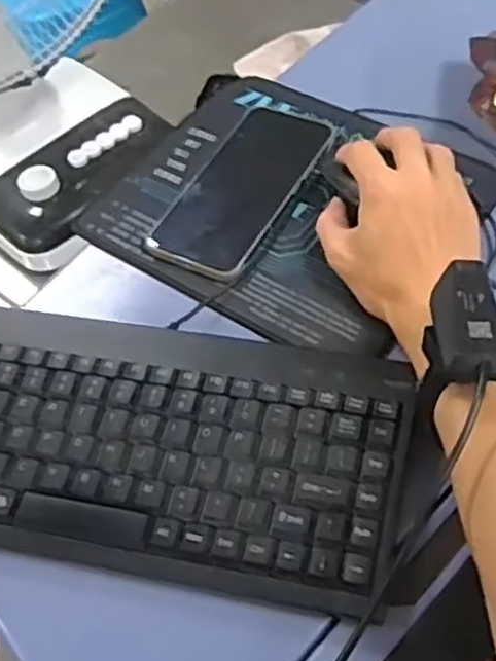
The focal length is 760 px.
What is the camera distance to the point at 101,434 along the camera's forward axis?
0.431 meters

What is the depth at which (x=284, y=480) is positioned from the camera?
15.76 inches

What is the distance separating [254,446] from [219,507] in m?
0.039

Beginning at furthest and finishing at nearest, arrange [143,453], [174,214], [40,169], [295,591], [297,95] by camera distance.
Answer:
[40,169], [297,95], [174,214], [143,453], [295,591]

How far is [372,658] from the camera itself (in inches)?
14.21

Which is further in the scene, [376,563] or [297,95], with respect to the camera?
[297,95]

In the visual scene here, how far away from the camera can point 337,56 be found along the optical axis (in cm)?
63.4

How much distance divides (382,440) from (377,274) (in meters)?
0.105

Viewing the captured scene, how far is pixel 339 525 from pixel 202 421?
0.098 meters

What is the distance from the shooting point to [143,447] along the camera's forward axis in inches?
16.68

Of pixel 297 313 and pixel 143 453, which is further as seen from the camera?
pixel 297 313

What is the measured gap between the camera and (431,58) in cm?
63.4

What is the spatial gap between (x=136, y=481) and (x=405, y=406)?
153mm

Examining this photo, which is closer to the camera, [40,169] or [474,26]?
[474,26]

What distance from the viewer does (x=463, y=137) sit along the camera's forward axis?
0.602m

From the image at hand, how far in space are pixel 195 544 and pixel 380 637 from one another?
0.104 m

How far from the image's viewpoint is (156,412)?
1.424 ft

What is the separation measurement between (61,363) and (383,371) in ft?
0.625

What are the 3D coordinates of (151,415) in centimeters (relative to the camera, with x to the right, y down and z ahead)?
(-5.4, 4.9, 43.3)

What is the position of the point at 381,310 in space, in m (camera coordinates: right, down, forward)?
(0.081, -0.012, 0.456)

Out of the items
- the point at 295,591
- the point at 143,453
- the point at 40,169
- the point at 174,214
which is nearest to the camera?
the point at 295,591

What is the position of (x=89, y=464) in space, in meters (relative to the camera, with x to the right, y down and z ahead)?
(-0.088, 0.074, 0.422)

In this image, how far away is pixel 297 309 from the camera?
0.492 meters
